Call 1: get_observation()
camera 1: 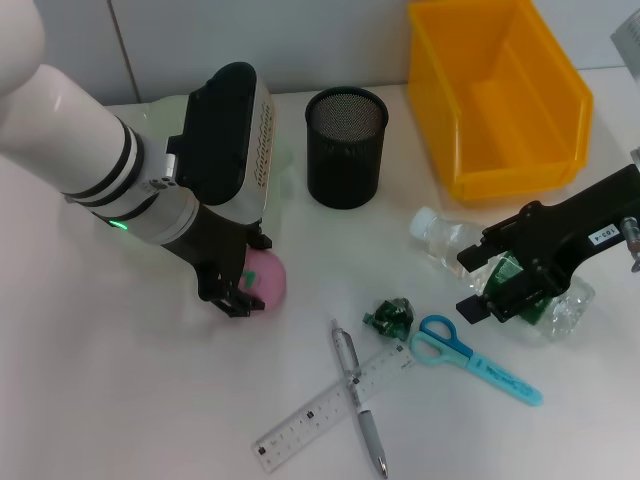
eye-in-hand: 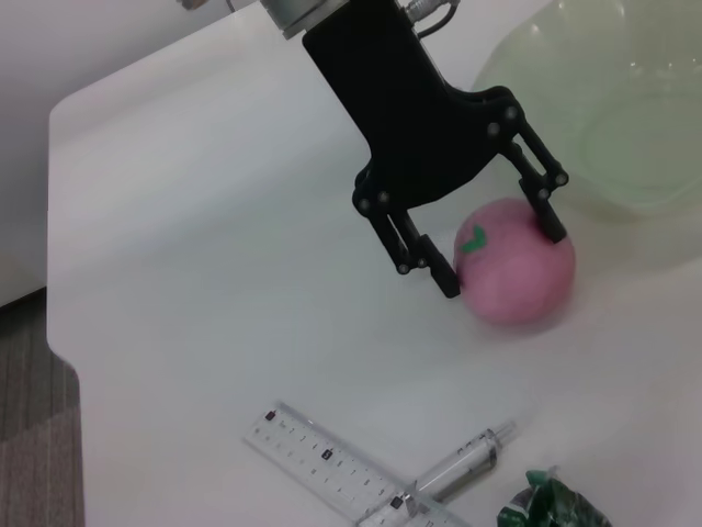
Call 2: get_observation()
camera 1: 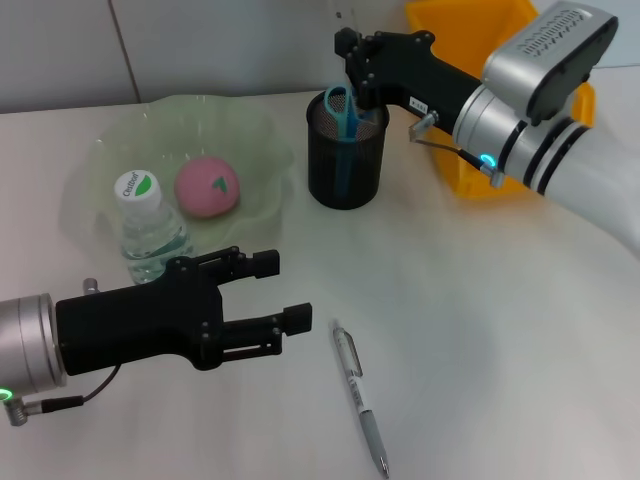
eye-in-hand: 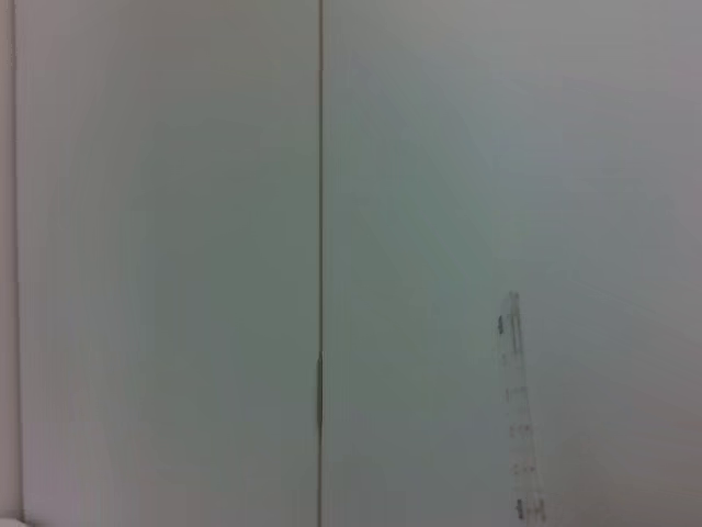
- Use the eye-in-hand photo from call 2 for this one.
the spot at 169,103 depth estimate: 53.9 cm
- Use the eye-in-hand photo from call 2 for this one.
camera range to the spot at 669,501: 31.8 cm
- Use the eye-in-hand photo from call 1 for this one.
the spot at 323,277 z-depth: 43.7 cm
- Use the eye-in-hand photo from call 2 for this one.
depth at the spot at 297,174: 46.3 cm
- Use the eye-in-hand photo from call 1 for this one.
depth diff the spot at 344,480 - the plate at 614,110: -11.4 cm
